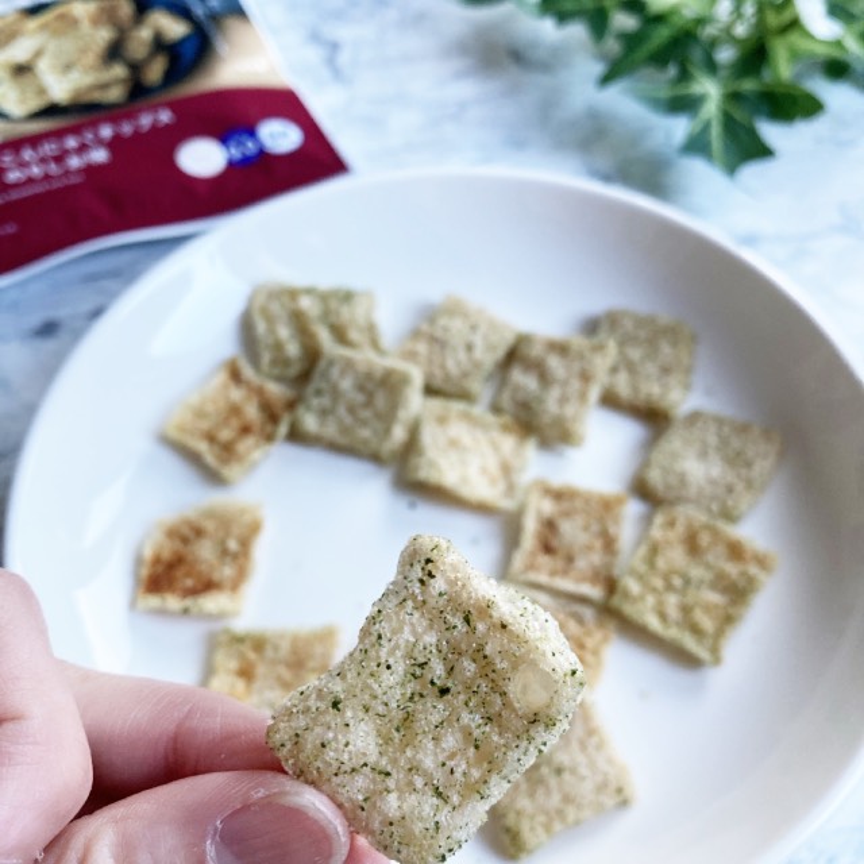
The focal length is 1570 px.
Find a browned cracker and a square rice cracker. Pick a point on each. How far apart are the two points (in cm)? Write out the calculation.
Browned cracker: at (232, 420), depth ≈ 33.5 cm
Square rice cracker: at (691, 582), depth ≈ 32.1 cm
Offset across the image ≈ 10.1 cm
Depth offset = 33.5 − 32.1 = 1.4 cm
Total distance = √(offset across the image² + depth offset²) = √(10.1² + 1.4²) = 10.2 cm
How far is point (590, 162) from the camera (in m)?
0.400
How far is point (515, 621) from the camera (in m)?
0.233
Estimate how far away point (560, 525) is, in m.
0.327
